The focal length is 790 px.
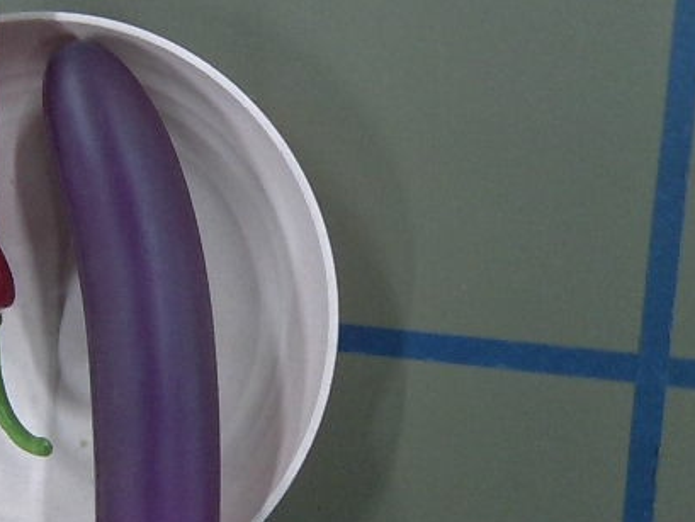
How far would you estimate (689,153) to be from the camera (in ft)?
0.895

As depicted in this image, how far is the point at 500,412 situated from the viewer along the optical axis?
271mm

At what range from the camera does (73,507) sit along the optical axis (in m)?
0.266

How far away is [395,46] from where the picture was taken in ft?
0.904

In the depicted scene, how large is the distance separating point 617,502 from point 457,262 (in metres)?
0.095

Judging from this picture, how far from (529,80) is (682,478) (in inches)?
5.57

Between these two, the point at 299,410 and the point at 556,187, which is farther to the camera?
the point at 556,187

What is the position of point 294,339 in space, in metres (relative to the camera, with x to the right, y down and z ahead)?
(-0.017, 0.026, 0.260)

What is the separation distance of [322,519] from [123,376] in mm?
90

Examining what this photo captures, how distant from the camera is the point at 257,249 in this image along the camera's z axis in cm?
26.7

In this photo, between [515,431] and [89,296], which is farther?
[515,431]

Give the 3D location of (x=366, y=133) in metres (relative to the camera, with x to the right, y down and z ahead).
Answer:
(0.006, -0.044, 0.275)

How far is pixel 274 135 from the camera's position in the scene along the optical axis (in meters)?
0.246

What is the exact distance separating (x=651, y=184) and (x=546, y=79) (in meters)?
0.049

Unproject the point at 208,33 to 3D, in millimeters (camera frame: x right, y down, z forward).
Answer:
(-49, -81, 277)

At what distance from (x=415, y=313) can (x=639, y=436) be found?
84mm

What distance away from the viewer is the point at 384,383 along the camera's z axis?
272mm

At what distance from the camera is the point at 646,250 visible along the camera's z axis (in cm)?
27.2

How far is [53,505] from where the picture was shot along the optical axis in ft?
0.875

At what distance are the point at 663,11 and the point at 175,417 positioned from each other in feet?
0.679

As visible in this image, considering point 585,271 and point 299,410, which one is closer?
point 299,410
